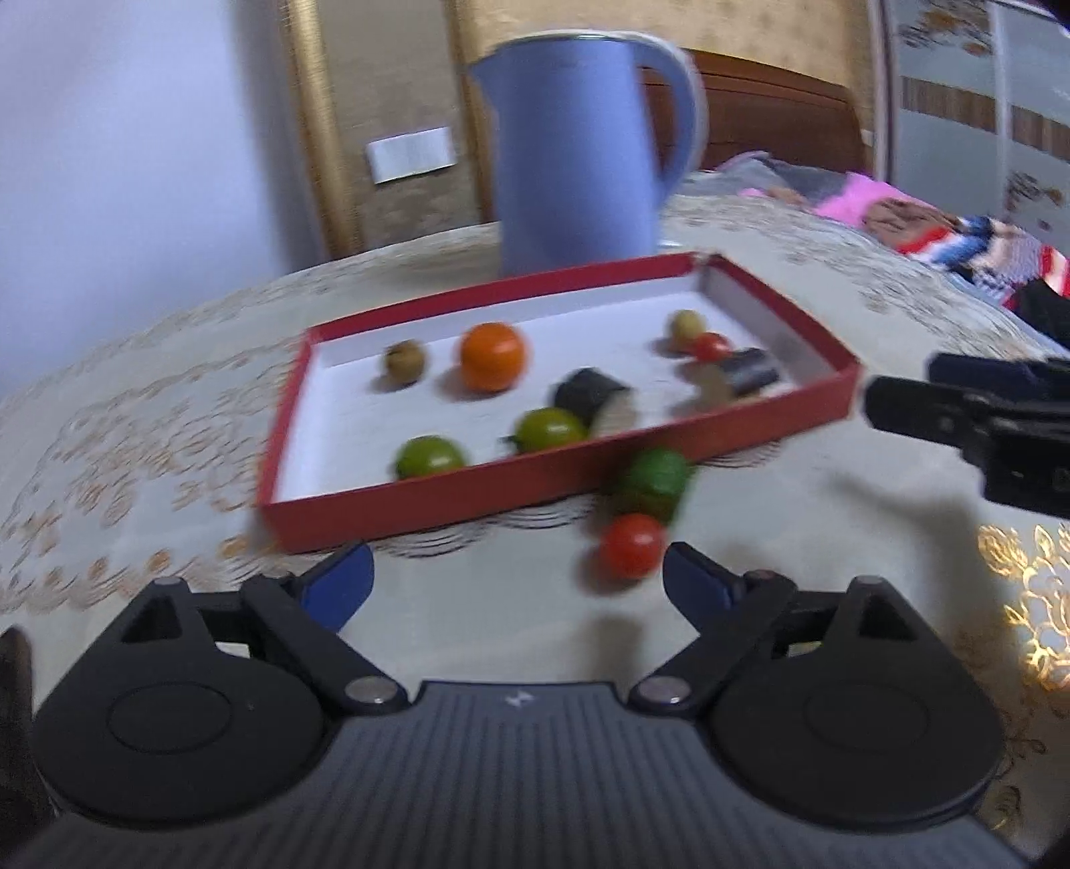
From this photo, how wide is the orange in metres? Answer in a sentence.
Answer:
The real-world width of the orange is close to 0.038 m.
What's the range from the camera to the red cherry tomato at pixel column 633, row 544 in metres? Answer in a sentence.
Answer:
The red cherry tomato at pixel column 633, row 544 sits 0.177 m from the camera.
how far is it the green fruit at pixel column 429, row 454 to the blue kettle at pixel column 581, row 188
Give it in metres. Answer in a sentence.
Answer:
The 3D distance between the green fruit at pixel column 429, row 454 and the blue kettle at pixel column 581, row 188 comes to 0.280 m.
